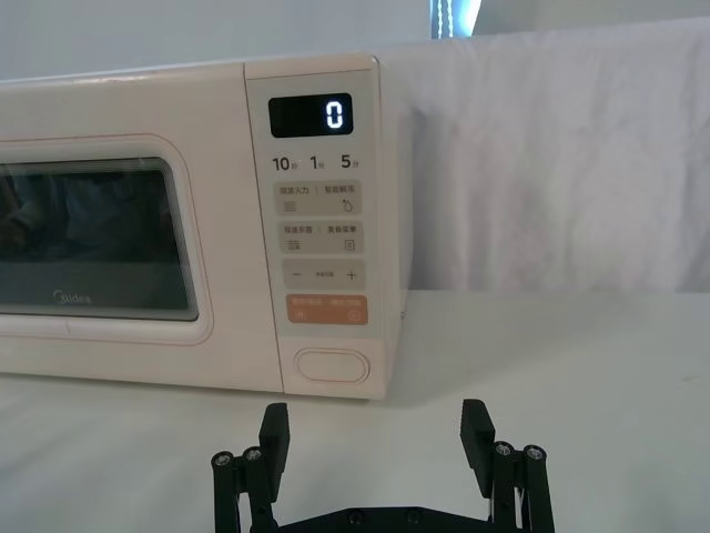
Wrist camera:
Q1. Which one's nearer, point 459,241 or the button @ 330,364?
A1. The nearer one is the button @ 330,364.

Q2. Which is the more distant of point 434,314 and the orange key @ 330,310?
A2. It would be point 434,314.

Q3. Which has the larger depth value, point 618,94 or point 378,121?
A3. Point 618,94 is more distant.

